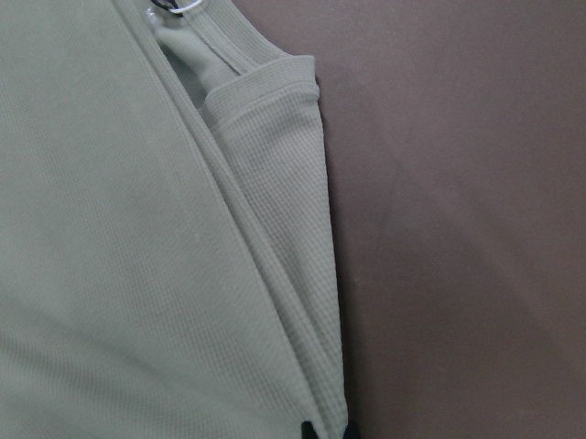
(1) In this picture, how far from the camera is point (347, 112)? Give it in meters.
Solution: 0.217m.
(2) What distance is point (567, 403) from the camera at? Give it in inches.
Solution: 7.1in.
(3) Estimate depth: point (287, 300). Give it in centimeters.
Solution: 17.4cm.
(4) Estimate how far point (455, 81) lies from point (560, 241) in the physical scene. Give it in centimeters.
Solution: 8.9cm.
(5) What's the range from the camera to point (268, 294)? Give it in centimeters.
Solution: 17.6cm.
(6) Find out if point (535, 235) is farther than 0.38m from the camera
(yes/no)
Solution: No.
